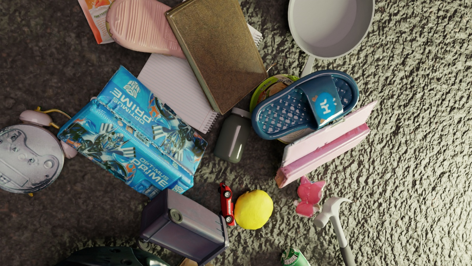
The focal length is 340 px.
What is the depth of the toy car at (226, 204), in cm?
72.9
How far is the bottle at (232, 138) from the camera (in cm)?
70.5
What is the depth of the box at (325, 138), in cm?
72.9
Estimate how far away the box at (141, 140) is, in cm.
62.2
